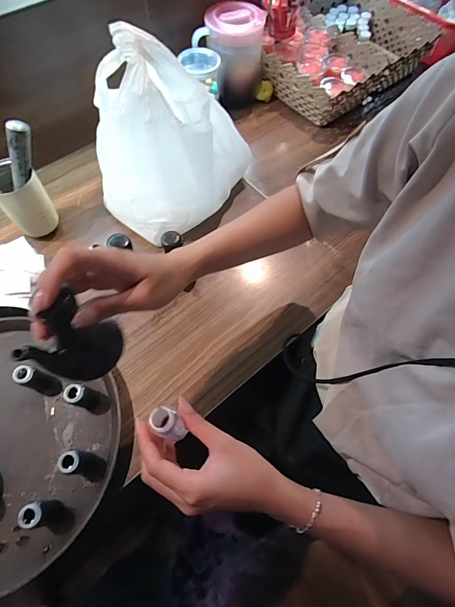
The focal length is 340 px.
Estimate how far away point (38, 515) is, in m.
0.394
